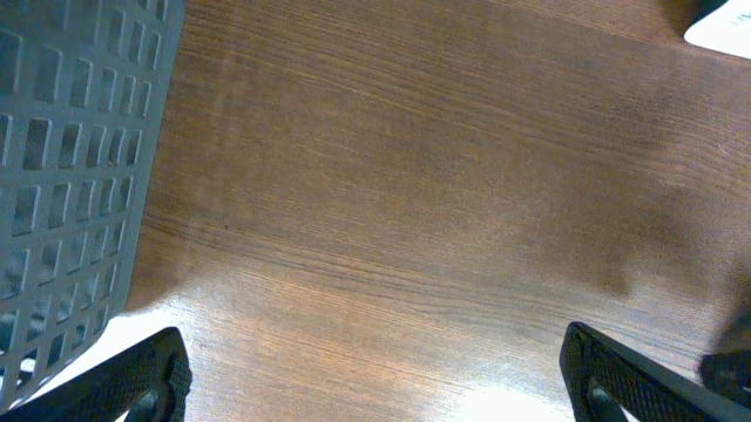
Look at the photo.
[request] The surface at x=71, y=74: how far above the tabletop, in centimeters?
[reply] ~12.8 centimetres
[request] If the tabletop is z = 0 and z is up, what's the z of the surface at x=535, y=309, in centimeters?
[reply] ~0.0 centimetres
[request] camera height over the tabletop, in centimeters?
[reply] ~34.2 centimetres
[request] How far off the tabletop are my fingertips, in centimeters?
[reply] ~25.1 centimetres
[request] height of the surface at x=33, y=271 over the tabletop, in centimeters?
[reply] ~13.3 centimetres
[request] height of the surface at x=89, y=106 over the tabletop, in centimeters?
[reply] ~10.9 centimetres
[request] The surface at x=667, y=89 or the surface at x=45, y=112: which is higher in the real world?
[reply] The surface at x=45, y=112
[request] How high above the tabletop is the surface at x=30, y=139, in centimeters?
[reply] ~14.9 centimetres
